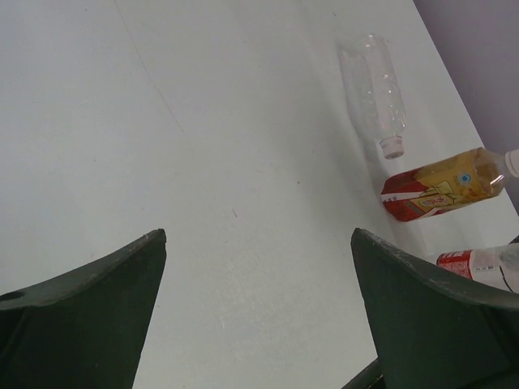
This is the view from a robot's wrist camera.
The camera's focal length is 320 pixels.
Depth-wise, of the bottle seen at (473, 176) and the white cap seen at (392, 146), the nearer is the bottle.
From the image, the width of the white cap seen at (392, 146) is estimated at 2.9 centimeters.
